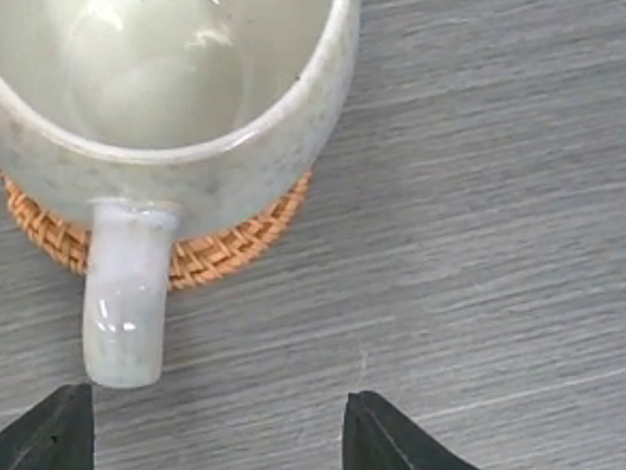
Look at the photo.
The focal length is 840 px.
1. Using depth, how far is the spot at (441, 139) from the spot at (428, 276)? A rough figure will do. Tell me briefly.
It's about 0.04 metres.
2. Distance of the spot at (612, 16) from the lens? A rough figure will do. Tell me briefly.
The depth is 0.28 metres.
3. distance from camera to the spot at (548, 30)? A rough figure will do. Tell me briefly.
The depth is 0.27 metres.
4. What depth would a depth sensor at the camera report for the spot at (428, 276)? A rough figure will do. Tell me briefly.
Estimated at 0.26 metres.
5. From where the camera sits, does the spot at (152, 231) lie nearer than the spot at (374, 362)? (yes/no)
Yes
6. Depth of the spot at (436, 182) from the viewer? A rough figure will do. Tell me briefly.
I'd say 0.27 metres.
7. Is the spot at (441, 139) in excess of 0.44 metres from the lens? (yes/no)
No
